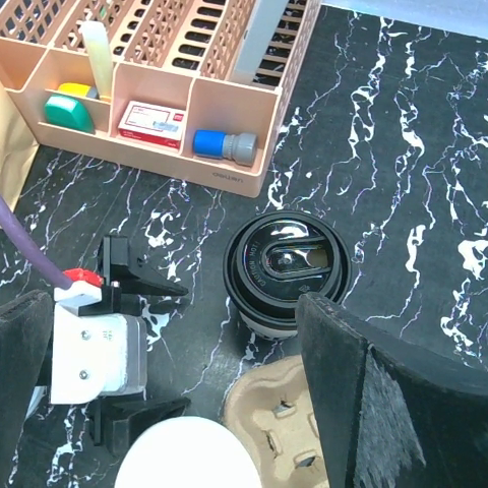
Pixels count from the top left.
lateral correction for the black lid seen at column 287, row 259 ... Right: 2.9 inches.
